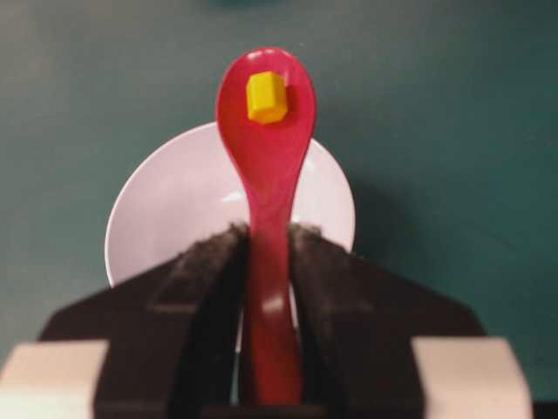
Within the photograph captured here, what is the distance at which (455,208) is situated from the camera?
38.4 centimetres

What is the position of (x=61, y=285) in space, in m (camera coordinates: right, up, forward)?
(-0.155, -0.049, 0.411)

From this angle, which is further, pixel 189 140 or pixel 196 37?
pixel 196 37

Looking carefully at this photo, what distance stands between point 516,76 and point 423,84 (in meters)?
0.068

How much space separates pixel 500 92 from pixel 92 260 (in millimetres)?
325

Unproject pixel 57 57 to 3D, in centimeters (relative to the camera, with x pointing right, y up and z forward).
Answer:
(-20.1, 14.9, 52.5)

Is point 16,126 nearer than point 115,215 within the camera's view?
No

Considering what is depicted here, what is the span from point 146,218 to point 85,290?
0.254 feet

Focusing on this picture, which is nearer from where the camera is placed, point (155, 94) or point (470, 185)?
point (470, 185)

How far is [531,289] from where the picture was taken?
349 millimetres

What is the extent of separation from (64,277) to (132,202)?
0.307ft

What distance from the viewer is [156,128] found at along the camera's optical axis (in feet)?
1.518

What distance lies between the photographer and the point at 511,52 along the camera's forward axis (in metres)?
0.433

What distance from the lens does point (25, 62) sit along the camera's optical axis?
1.738ft

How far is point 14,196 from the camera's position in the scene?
1.500 ft

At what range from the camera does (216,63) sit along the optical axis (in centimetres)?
48.4

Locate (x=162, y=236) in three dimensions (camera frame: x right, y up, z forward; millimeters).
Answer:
(-76, -13, 384)

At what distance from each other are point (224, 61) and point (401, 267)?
9.29 inches

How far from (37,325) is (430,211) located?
0.935ft

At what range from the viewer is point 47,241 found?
1.414 feet

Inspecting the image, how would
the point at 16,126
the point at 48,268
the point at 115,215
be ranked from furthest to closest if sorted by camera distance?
the point at 16,126 → the point at 48,268 → the point at 115,215

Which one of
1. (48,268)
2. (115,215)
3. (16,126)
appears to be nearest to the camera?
(115,215)

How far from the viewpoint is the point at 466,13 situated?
18.08 inches
